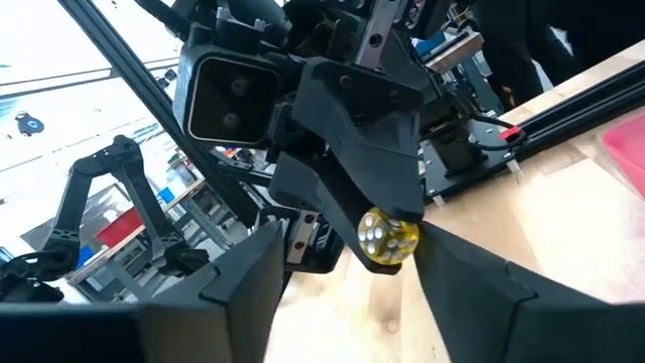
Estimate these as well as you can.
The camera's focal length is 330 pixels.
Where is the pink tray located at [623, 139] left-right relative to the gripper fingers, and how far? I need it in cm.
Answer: 23.9 right
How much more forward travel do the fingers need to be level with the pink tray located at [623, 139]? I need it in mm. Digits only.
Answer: 168
